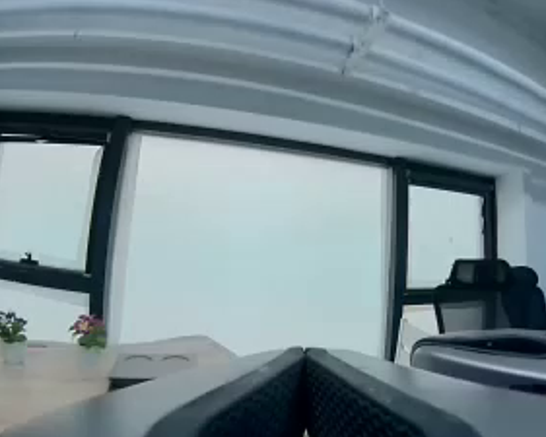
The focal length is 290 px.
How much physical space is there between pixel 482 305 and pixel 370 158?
1.084m

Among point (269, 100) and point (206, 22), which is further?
point (269, 100)

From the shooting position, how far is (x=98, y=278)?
1339 mm

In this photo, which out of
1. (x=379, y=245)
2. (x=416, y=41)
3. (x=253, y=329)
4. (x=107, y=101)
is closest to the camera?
(x=416, y=41)

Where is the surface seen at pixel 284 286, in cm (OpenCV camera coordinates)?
(6.3, 37.9, 160.3)

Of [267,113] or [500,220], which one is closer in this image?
[267,113]

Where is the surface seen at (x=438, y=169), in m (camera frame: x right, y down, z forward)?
(1.112, -0.328, 1.786)

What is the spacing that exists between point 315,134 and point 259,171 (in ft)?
1.234

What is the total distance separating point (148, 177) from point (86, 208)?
375 mm

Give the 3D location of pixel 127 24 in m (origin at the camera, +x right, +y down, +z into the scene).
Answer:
(-0.597, -0.774, 0.991)

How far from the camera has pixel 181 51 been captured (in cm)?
124.8

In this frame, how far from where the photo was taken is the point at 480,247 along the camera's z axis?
1880 millimetres

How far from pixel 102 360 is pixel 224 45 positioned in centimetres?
129.2

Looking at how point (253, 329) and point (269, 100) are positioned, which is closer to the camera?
point (269, 100)

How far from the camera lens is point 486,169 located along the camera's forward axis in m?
1.744

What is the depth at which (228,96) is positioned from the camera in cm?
131.9

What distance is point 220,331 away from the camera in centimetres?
151.7

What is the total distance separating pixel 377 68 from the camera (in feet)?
3.930

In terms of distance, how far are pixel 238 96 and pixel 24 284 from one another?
59.03 inches

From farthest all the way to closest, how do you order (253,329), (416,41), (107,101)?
(253,329), (107,101), (416,41)

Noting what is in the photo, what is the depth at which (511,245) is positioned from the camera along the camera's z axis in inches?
66.81

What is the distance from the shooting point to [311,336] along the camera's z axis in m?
1.603

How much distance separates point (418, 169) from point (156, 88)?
1.606 metres
